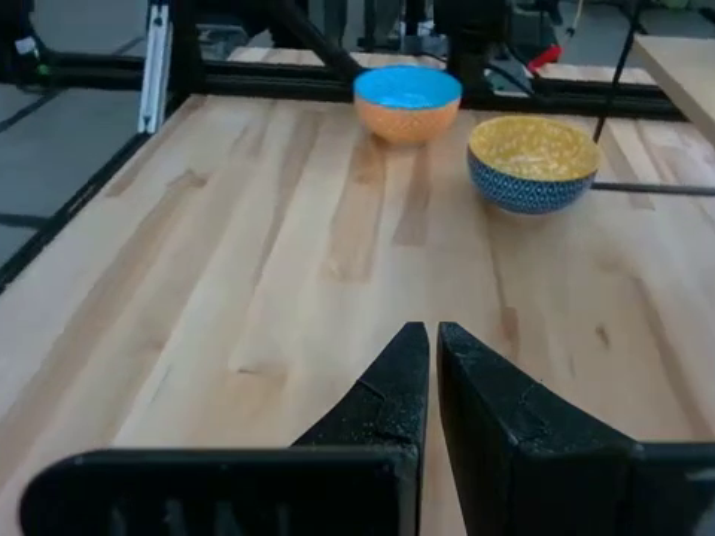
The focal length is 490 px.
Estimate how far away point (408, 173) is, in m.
0.505
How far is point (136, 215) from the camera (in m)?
0.436
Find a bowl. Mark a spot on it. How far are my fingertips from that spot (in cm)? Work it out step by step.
Where the fingertips would meet: at (442, 350), depth ≈ 10.9 cm
Bowl: at (532, 155), depth ≈ 49.4 cm
Forward = object depth - fingertip depth = 49.4 - 10.9 = 38.5 cm
Right of the fingertips ≈ 12.9 cm
Down from the fingertips ≈ -13.2 cm
Straight-line distance = sqrt(forward^2 + right^2 + down^2) = sqrt(38.5^2 + 12.9^2 + (-13.2)^2) = 42.7 cm
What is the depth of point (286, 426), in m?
0.287
